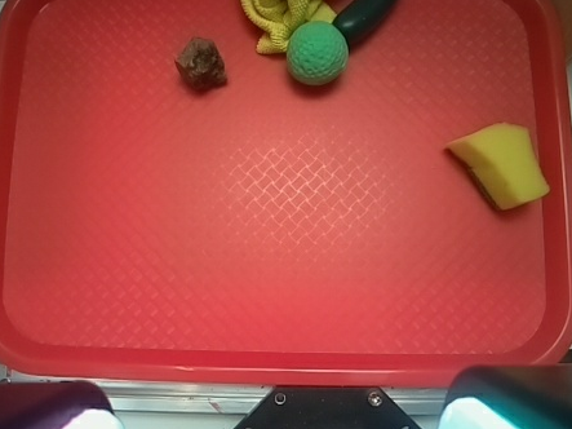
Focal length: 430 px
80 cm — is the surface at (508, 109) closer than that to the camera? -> yes
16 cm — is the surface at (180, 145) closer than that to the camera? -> no
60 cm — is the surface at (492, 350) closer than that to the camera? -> yes
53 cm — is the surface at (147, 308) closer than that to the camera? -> yes
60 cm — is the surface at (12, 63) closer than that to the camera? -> yes
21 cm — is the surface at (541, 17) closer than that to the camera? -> no
